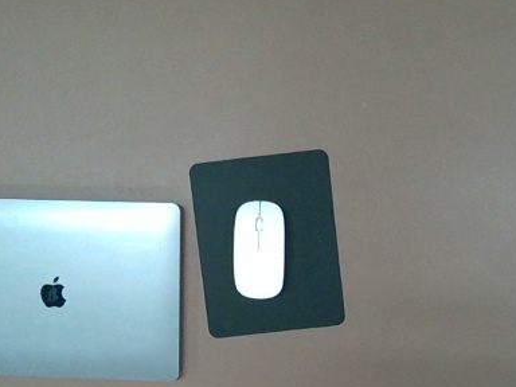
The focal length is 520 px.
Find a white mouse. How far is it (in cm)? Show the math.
Location: (258, 229)
Edge pixels: (259, 200), (259, 298)
Size in the image = 298 - 200 = 98 px
True size ≈ 11.5 cm
Depth = focal length × true size / size in the image = 520 × 11.5 / 98 = 61.0 cm
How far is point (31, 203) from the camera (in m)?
0.61
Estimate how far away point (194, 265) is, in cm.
62.2
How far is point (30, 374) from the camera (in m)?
0.63
